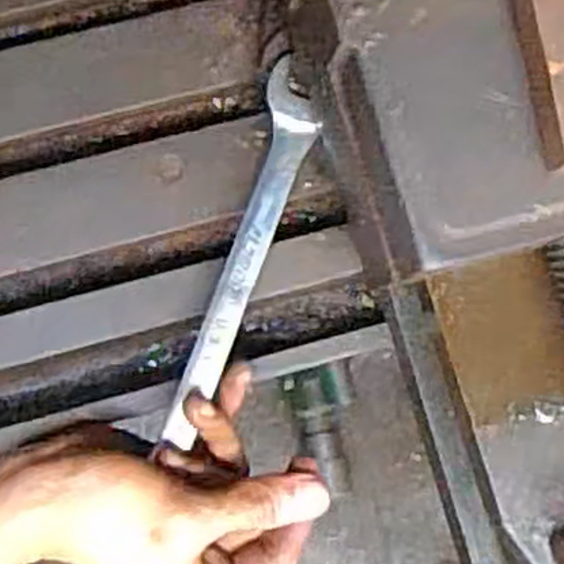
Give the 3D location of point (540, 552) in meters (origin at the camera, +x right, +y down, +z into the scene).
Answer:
(0.099, 0.104, 0.391)

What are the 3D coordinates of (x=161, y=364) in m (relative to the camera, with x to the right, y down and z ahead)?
(-0.060, 0.041, 0.463)

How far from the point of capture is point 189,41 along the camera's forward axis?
0.463 m

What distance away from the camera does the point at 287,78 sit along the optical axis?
0.438 meters

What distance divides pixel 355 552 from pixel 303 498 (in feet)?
0.768

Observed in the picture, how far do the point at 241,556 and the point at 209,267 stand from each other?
5.07 inches

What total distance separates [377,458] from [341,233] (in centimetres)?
22.3

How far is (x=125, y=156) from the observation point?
0.447m

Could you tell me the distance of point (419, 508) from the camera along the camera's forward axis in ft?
2.052

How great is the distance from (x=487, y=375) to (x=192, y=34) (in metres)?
0.215

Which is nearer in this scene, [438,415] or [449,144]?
[449,144]

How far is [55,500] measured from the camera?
0.379m

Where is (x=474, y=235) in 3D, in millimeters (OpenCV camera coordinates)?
(70, -18, 361)

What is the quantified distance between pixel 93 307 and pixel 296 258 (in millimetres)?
100

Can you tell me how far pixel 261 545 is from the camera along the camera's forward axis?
40.6cm

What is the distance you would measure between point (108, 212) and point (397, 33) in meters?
0.162

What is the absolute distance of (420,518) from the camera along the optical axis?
0.625m

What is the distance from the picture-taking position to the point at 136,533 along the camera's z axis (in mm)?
375

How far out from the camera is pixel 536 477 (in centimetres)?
39.2
